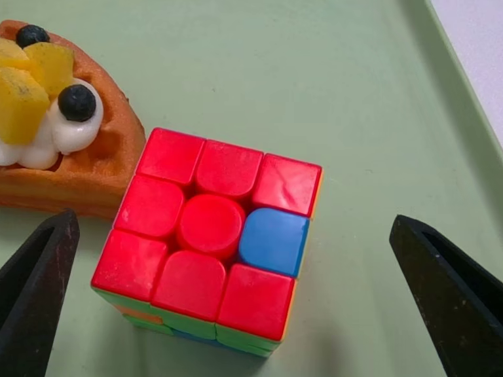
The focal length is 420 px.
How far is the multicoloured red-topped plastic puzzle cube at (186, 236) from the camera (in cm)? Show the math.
True size ≈ 5.5 cm
Edge pixels: (115, 219), (301, 263)
Size in the image = √((301 − 115)² + (263 − 219)²) = 191 px
Distance from the camera = focal length × true size / size in the image = 420 × 5.5 / 191 = 12.1 cm
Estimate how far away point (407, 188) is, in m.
0.186
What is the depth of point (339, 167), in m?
0.192
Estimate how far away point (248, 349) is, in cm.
14.7
